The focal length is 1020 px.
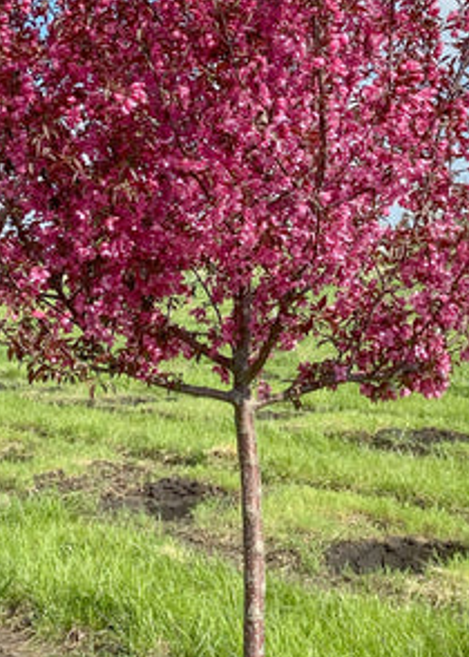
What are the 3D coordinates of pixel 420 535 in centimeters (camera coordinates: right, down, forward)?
(193, 209, 1105)

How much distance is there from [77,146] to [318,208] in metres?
1.02

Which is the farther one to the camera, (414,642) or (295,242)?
(414,642)

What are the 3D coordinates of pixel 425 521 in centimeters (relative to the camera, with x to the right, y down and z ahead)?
(204, 201, 1135)

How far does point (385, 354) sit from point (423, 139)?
97cm

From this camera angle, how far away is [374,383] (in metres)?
4.74

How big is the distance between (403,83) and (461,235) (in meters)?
0.78

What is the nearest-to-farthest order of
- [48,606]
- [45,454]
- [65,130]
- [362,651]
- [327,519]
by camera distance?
[65,130]
[362,651]
[48,606]
[327,519]
[45,454]

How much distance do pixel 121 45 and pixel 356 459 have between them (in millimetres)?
10860

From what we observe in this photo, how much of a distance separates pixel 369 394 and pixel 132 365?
1139 millimetres

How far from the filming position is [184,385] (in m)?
4.85

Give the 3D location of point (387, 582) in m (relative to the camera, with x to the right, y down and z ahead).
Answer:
(1.35, 2.19, 9.51)

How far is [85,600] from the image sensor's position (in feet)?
28.6

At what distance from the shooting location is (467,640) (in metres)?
7.42

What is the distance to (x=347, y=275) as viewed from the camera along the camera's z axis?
441 centimetres

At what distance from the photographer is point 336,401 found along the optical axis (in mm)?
20732

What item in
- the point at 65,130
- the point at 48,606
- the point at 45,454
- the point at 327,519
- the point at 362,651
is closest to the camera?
the point at 65,130

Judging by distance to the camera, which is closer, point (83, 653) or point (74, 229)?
point (74, 229)

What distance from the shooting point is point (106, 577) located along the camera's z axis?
8811mm

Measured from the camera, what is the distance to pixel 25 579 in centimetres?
909

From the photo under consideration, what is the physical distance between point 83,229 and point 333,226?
3.32 ft

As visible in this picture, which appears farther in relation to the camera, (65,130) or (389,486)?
(389,486)

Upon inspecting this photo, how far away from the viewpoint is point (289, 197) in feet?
13.5
